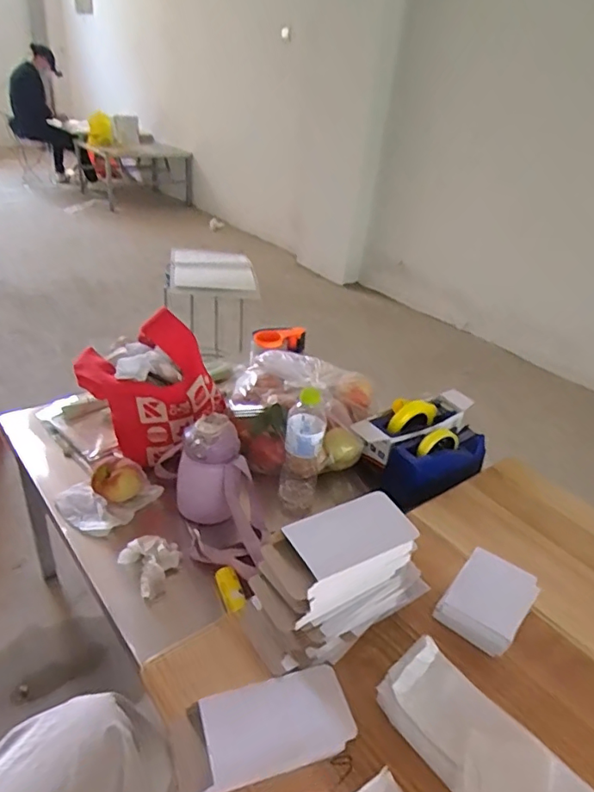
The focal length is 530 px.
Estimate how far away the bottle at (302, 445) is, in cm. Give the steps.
Edges: (311, 387), (295, 518)
True size across the view ≈ 22.9 cm
Apparent size = √((311 − 295)² + (518 − 387)²) = 132 px
Distance from the camera = focal length × true size / apparent size = 530 × 22.9 / 132 = 91.9 cm
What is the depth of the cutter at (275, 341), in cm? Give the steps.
Edges: (252, 337), (305, 339)
True size across the view ≈ 14.7 cm
Apparent size = √((305 − 252)² + (339 − 337)²) = 53 px
Distance from the camera = focal length × true size / apparent size = 530 × 14.7 / 53 = 147.0 cm
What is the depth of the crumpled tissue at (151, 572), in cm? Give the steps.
Edges: (129, 542), (164, 592)
True size across the view ≈ 9.3 cm
Apparent size = √((164 − 129)² + (592 − 542)²) = 61 px
Distance from the camera = focal length × true size / apparent size = 530 × 9.3 / 61 = 80.8 cm
